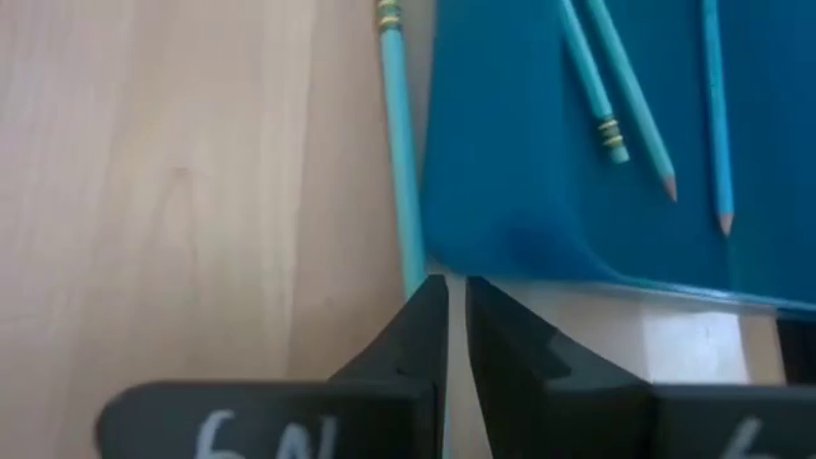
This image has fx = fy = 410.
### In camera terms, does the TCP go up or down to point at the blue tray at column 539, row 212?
up

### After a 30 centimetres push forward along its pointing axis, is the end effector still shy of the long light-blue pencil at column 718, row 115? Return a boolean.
false

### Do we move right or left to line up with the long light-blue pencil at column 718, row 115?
right

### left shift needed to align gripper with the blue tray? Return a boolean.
false

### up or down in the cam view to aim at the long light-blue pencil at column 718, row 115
up

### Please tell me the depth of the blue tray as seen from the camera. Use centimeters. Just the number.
8.4

